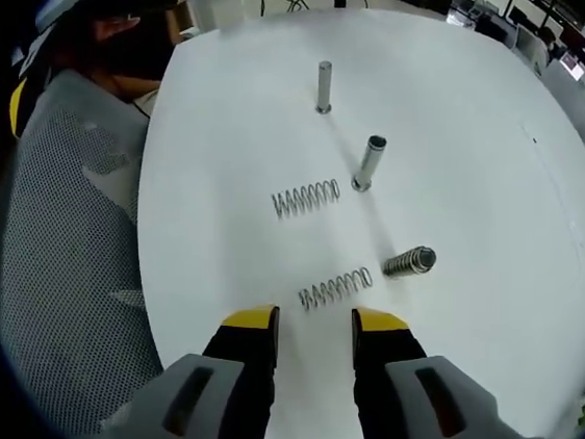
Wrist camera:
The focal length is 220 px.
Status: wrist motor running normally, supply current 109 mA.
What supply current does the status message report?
109 mA

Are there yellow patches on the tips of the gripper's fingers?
Yes, both fingertips have yellow patches.

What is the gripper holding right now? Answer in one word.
Nothing

Could you estimate how far the surface at (401,203) is from the camera, in m? Just the number.
0.169

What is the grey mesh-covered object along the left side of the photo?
It looks like part of a mesh chair.

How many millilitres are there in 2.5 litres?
2,500 millilitres

From where this photo was taken, how far away is the smooth matt table near (467,114), in m? Just the number.
0.200

